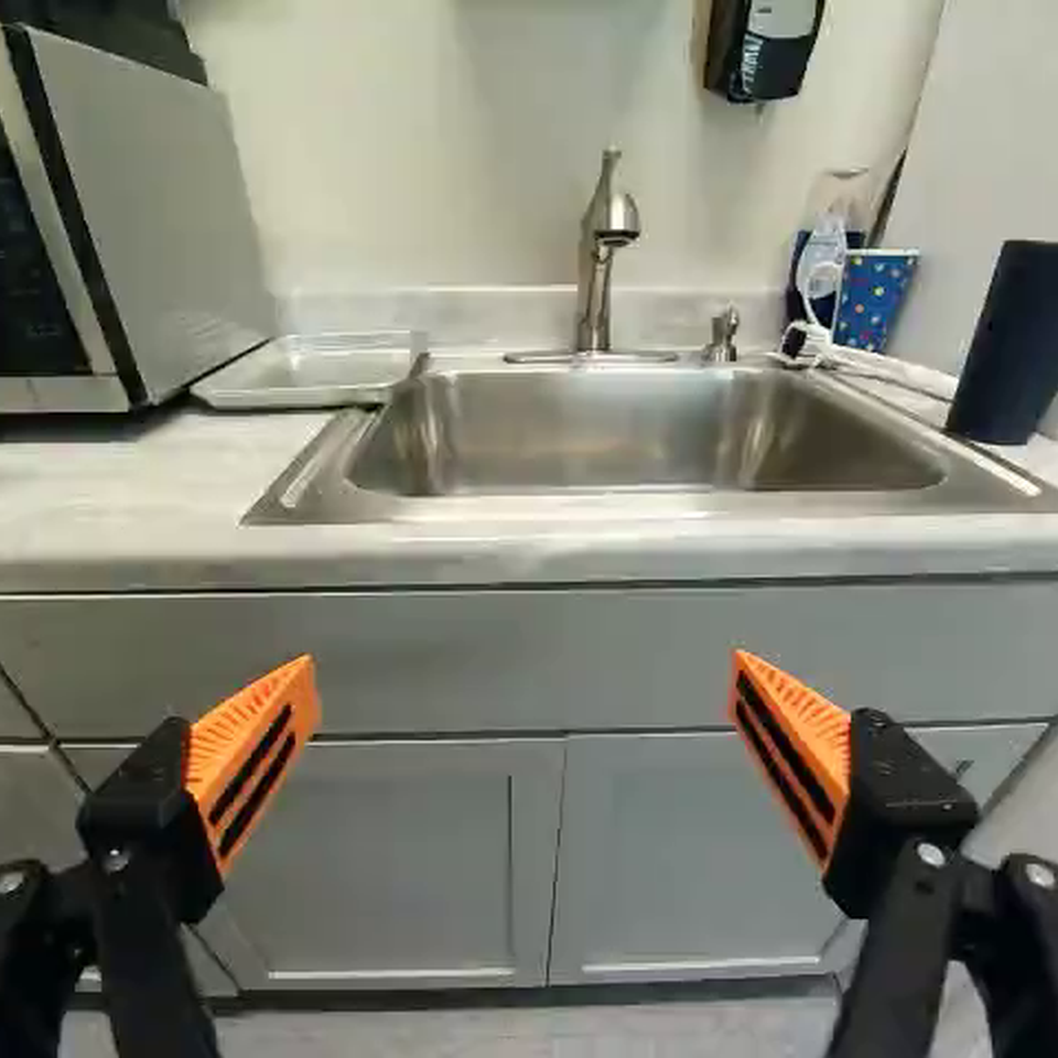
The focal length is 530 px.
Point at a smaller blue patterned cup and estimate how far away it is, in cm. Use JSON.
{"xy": [873, 298], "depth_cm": 68.8}
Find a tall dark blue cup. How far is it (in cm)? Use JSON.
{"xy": [1032, 340], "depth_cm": 44.0}
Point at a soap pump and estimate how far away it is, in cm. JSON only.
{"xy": [724, 336], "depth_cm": 76.8}
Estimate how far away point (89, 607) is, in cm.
37.4
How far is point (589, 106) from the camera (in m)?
0.717
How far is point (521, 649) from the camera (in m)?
0.406
